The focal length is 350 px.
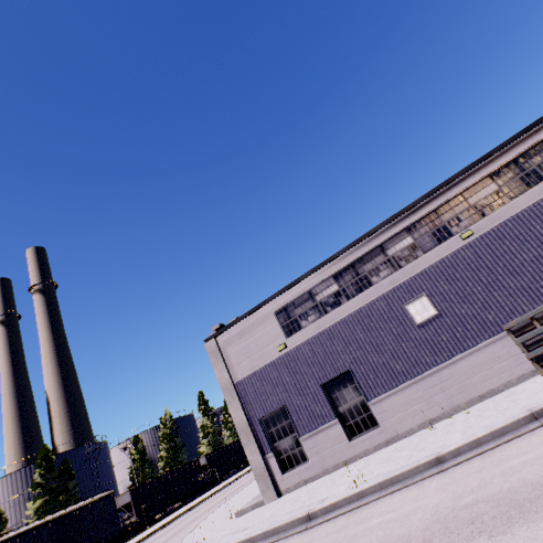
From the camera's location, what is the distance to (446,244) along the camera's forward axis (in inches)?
569

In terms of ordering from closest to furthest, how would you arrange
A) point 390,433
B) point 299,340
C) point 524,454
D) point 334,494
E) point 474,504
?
point 474,504 < point 524,454 < point 334,494 < point 390,433 < point 299,340

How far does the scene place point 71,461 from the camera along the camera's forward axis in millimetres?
53227

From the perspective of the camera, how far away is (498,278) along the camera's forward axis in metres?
13.4

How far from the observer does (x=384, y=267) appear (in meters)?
15.6

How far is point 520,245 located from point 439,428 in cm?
750

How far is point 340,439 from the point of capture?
49.5 feet

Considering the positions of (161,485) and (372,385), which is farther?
(161,485)

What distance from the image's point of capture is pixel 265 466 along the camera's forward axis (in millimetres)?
16189

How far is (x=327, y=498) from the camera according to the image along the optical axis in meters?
11.3

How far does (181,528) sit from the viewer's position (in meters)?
26.4

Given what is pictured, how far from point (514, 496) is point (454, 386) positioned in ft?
26.3

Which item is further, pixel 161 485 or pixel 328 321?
pixel 161 485

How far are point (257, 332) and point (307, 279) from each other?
11.9ft

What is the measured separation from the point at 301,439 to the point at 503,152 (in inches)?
584

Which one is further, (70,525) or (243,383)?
(70,525)

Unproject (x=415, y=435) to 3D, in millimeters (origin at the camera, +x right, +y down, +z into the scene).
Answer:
(5477, 6188, 13515)

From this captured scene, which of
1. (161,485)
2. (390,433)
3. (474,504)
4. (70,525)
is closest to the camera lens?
(474,504)

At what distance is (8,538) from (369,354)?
33717mm

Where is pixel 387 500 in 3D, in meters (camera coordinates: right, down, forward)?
(2.98, 5.80, 9.16)

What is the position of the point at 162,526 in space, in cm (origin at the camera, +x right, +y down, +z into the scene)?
(-977, 2307, 3330)

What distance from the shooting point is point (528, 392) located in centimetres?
1089

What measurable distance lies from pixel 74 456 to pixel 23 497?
6819 mm
